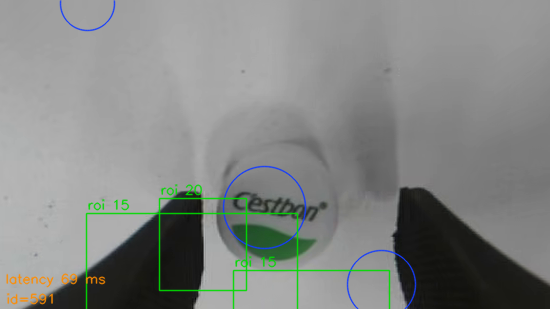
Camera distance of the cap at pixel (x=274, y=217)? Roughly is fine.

Roughly 11 cm

